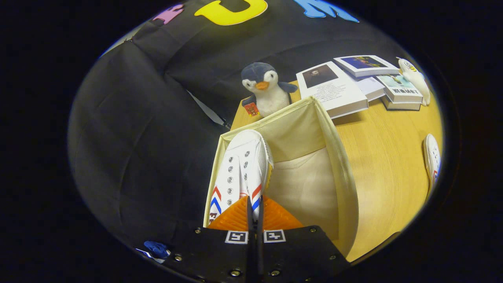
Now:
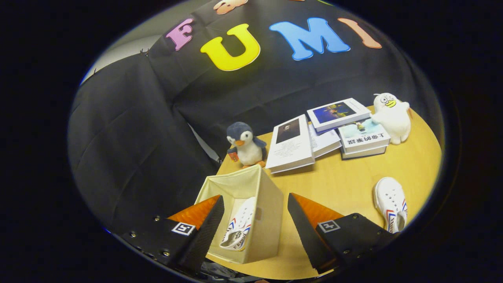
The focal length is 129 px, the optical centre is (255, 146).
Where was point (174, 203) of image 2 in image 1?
[181, 183]
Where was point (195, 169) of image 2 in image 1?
[200, 137]
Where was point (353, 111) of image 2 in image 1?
[384, 65]
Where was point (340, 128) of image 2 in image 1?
[378, 77]
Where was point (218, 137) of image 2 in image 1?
[223, 97]
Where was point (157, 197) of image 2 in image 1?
[161, 181]
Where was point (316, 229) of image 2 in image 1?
on the gripper
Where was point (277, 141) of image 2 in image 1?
[308, 86]
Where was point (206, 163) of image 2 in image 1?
[211, 129]
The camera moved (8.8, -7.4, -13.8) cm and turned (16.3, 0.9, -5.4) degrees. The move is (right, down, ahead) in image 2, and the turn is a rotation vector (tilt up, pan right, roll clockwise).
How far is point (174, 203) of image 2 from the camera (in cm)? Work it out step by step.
Same point in image 1: (181, 183)
Lens distortion: too large to triangulate
Depth by eye ≈ 73.6 cm
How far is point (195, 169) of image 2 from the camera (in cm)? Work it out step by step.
Same point in image 1: (200, 137)
Lens distortion: too large to triangulate
Depth by eye ≈ 96.0 cm
